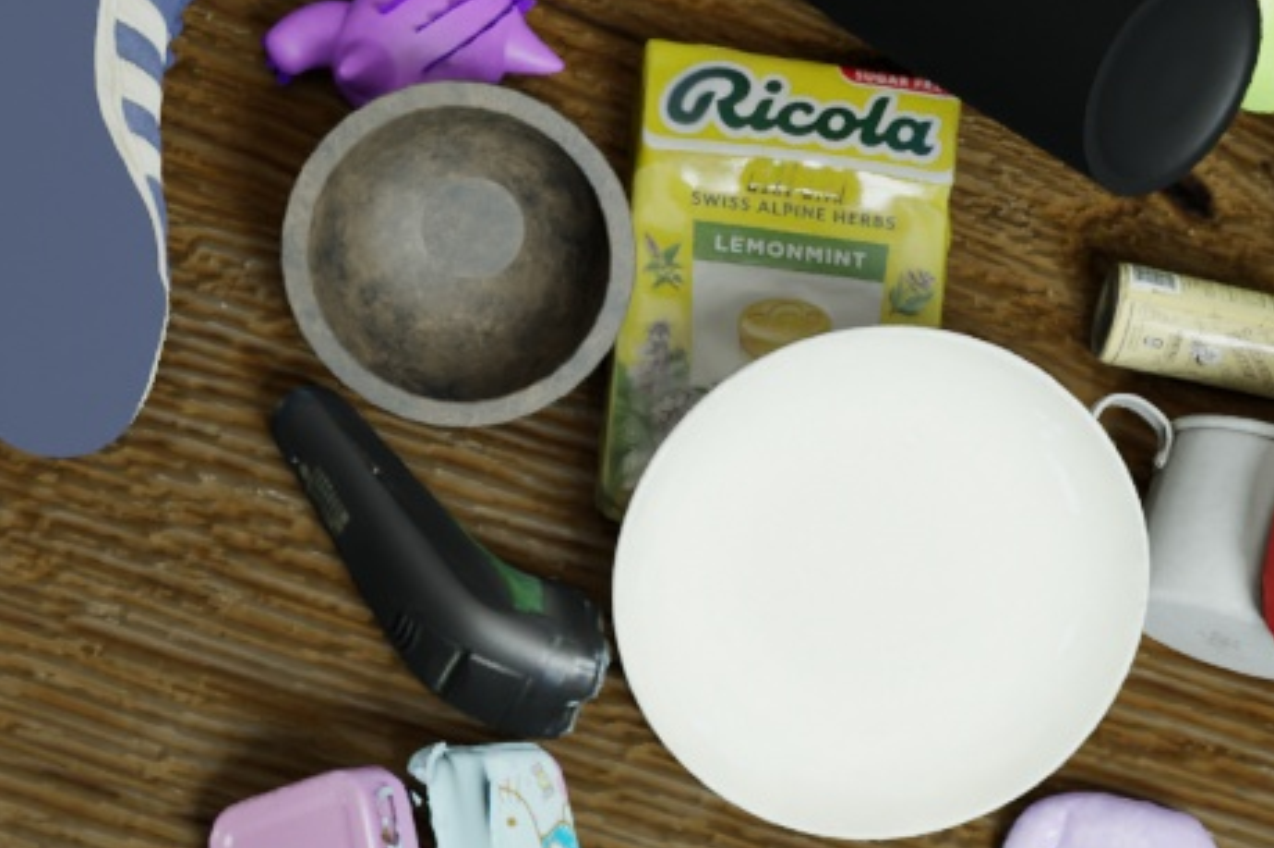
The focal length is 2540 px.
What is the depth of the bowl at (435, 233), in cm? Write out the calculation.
Edge pixels: (281, 257), (633, 259)
Actual size across the view ≈ 12.4 cm
Size in pixels = √((633 − 281)² + (259 − 257)²) = 352 px
Depth = focal length × actual size / size in pixels = 2540 × 12.4 / 352 = 89.5 cm
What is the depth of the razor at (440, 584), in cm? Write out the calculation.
Edge pixels: (271, 417), (603, 685)
Actual size across the view ≈ 14.7 cm
Size in pixels = √((603 − 271)² + (685 − 417)²) = 427 px
Depth = focal length × actual size / size in pixels = 2540 × 14.7 / 427 = 87.4 cm
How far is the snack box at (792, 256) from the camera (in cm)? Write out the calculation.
Edge pixels: (669, 41), (617, 517)
Actual size across the view ≈ 17.4 cm
Size in pixels = √((669 − 617)² + (517 − 41)²) = 479 px
Depth = focal length × actual size / size in pixels = 2540 × 17.4 / 479 = 92.3 cm
